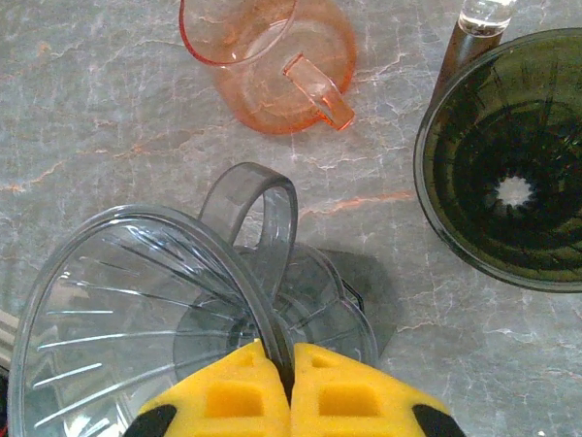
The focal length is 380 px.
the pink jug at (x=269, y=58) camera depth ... 0.20 metres
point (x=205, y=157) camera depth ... 0.31 metres
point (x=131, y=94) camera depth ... 0.34 metres
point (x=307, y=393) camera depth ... 0.07 metres
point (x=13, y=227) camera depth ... 0.39 metres
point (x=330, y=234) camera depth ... 0.26 metres
